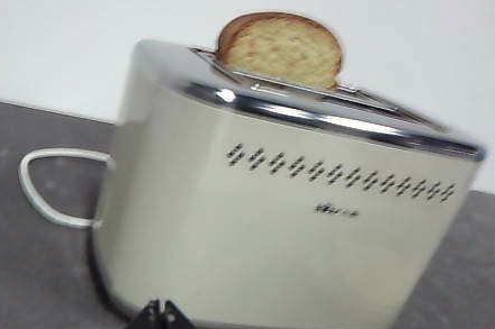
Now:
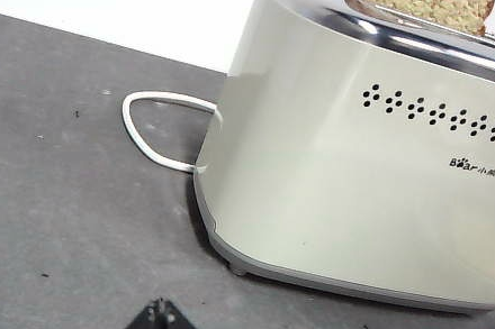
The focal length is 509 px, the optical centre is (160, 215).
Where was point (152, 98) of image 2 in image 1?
[51, 156]
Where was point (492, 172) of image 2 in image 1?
[355, 213]
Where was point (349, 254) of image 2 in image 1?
[239, 299]
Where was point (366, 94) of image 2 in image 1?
[231, 154]
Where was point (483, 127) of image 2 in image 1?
[339, 175]
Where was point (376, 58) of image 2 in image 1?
[235, 123]
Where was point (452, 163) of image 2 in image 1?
[319, 208]
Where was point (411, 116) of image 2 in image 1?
[274, 170]
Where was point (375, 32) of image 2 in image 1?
[230, 100]
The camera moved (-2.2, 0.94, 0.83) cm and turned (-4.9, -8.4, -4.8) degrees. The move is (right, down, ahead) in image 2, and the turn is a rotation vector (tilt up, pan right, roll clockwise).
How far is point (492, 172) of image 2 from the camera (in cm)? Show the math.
In image 1: (355, 213)
Lens distortion: small
Corrected for the turn = (355, 213) rotated by (4.9, 8.4, 4.8) degrees = (448, 188)
Parallax in x = 448 − 492 = -44 px
Pixels from centre = 448 − 160 = 288 px
Depth = (focal length × move right − pixels from centre × move ahead) ÷ parallax = (509 × (-2.2) − 288 × 0.83) ÷ (-44) = (-1119.8 − 239.04) ÷ (-44) = -1358.84 ÷ (-44) = 30.9 cm
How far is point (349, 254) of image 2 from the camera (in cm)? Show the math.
In image 1: (239, 299)
Lens distortion: small
Corrected for the turn = (239, 299) rotated by (4.9, 8.4, 4.8) degrees = (311, 266)
Parallax in x = 311 − 349 = -38 px
Pixels from centre = 311 − 160 = 151 px
Depth = (focal length × move right − pixels from centre × move ahead) ÷ parallax = (509 × (-2.2) − 151 × 0.83) ÷ (-38) = (-1119.8 − 125.33) ÷ (-38) = -1245.13 ÷ (-38) = 32.8 cm
